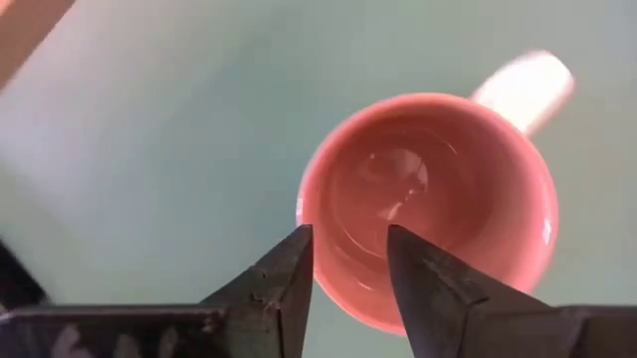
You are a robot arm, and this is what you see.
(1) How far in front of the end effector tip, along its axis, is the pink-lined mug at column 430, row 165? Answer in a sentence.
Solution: In the pointing direction, the distance still to close between the jaws and the pink-lined mug at column 430, row 165 is 77 mm.
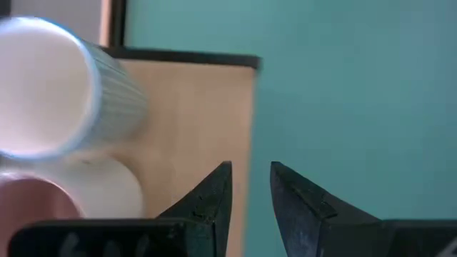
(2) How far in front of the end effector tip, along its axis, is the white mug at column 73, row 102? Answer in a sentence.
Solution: In the pointing direction, the distance still to close between the jaws and the white mug at column 73, row 102 is 33 mm.
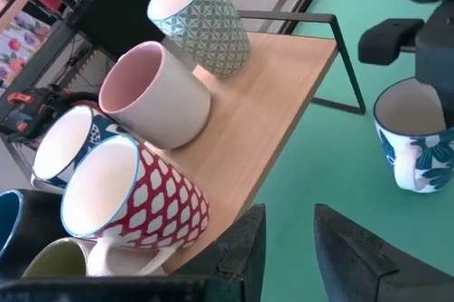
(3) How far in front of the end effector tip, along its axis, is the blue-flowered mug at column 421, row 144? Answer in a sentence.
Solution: In the pointing direction, the distance still to close between the jaws and the blue-flowered mug at column 421, row 144 is 153 mm.
